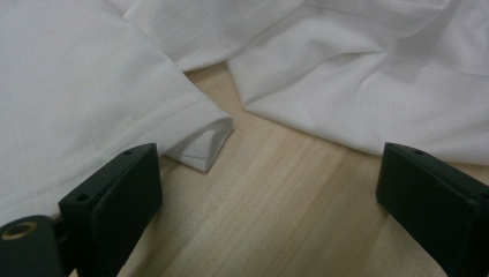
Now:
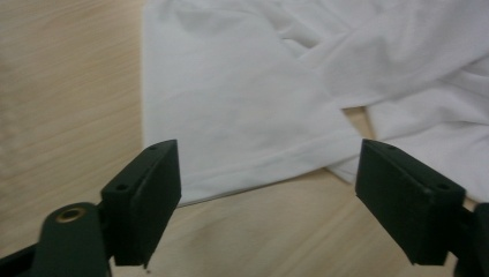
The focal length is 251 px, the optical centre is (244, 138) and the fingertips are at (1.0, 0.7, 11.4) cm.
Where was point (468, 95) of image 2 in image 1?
[347, 18]
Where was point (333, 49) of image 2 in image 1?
out of view
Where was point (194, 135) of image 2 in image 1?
out of view
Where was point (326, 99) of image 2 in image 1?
[157, 61]
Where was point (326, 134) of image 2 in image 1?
[157, 109]
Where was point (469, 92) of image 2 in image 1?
[348, 15]
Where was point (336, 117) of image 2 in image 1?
[171, 82]
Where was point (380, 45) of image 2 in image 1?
out of view
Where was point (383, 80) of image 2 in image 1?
[233, 19]
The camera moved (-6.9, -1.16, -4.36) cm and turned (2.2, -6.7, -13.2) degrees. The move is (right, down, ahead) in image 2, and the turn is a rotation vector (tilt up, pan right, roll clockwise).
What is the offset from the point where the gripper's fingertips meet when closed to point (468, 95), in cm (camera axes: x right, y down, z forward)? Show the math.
Same point in image 1: (347, 18)
Lens distortion: small
With the camera's turn undone = (347, 18) rotated by (-2.2, 6.7, 13.2) degrees = (406, 54)
Parallax in x = 406 - 468 = -62 px
Pixels from centre = 406 - 244 = 162 px
Depth = (focal length × move right - pixels from centre × move ahead) / parallax = (251 × (-6.9) - 162 × (-4.36)) / (-62) = (-1731.9 - (-706.32)) / (-62) = -1025.58 / (-62) = 16.5 cm
Right of the camera ≈ 14.9 cm
Down from the camera ≈ -2.9 cm
Offset = (right, down, depth) - fingertips = (14.9, -2.9, 16.5) - (1.0, 0.7, 11.4) = (13.9, -3.6, 5.1) cm
Between the fingers? no
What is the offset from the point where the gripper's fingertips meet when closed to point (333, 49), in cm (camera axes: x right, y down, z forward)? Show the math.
Same point in image 1: out of view, so can't triangulate
Depth by eye ≈ 17.1 cm
Right of the camera = (x - centre x) × depth / focal length = (333 - 244) × 17.1 / 251 = 6.1 cm
Down from the camera = (y - centre y) × depth / focal length = (49 - 138) × 17.1 / 251 = -6.1 cm
Offset = (right, down, depth) - fingertips = (6.1, -6.1, 17.1) - (1.0, 0.7, 11.4) = (5.1, -6.8, 5.7) cm
Between the fingers? no
